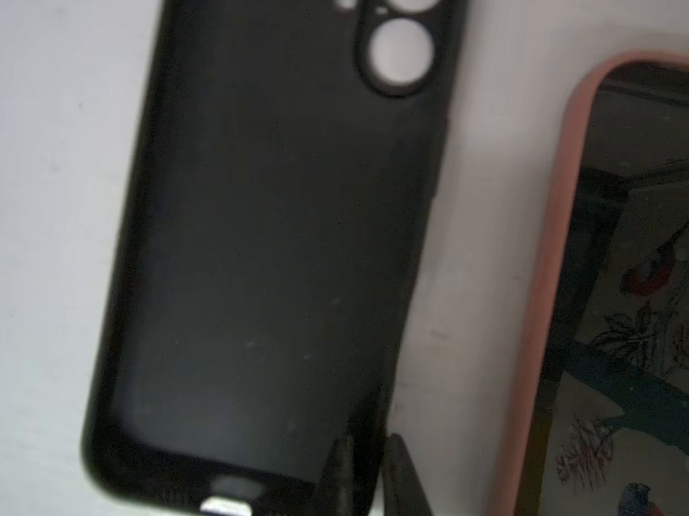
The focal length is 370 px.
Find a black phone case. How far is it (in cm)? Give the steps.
Position in the image: (281, 189)
Endpoints: (131, 184), (422, 237)
Apparent size = sqrt((422 - 131)^2 + (237 - 184)^2) = 296 px
Actual size: about 7.7 cm
Distance = focal length * actual size / apparent size = 370 * 7.7 / 296 = 9.6 cm
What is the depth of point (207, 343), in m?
0.095
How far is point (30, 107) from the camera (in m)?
0.099
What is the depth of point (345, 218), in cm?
9.1
